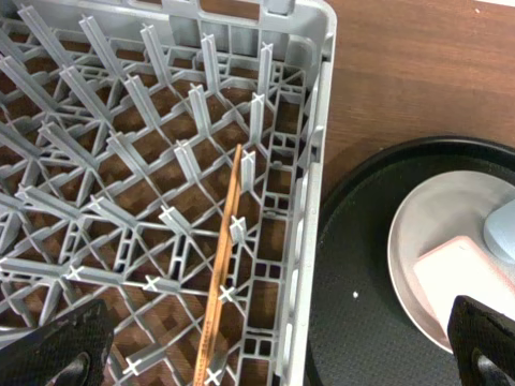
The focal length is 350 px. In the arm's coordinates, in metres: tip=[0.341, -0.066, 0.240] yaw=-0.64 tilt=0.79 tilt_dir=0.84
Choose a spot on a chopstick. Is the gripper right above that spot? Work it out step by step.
Chopstick: at (224, 267)
Spot straight below the gripper: (257, 313)
Offset right in the picture ~ -0.031 m
Offset up in the picture ~ 0.040 m
Picture right, in the arm's axes = (cos(yaw), sin(yaw)) = (cos(-0.64), sin(-0.64)) = (0.802, -0.597)
Picture up, in the arm's axes = (-sin(yaw), cos(yaw)) = (0.597, 0.802)
Move = offset right * picture right + offset up * picture up = -0.031 * (0.802, -0.597) + 0.040 * (0.597, 0.802) = (-0.001, 0.051) m
Target = tip + move = (0.341, -0.066) + (-0.001, 0.051) = (0.340, -0.015) m
Distance to move = sqrt((-0.001)**2 + 0.051**2) = 0.051 m
Lined up (within 0.02 m)? 0.051 >= 0.02, so no
